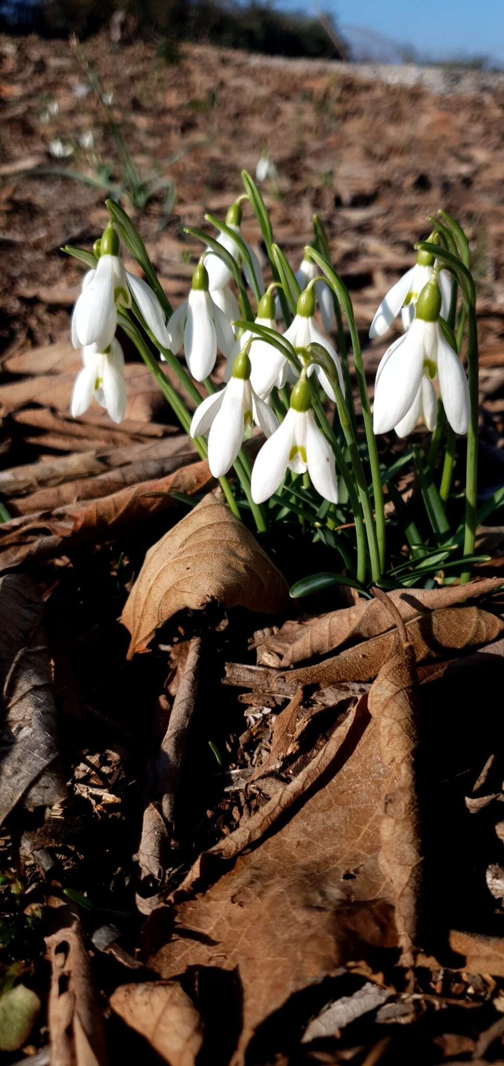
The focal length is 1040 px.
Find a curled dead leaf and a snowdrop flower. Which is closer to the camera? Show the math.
Curled dead leaf: pixel (202, 572), depth ≈ 31.8 cm
Snowdrop flower: pixel (420, 373), depth ≈ 28.7 cm
Comparison: 28.7 < 31.8
Closer: snowdrop flower
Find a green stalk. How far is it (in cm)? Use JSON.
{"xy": [362, 400], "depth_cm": 32.3}
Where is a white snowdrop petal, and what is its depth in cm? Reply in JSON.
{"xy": [399, 382], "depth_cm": 28.7}
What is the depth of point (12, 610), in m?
0.321
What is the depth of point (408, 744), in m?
0.269
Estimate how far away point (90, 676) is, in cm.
34.0
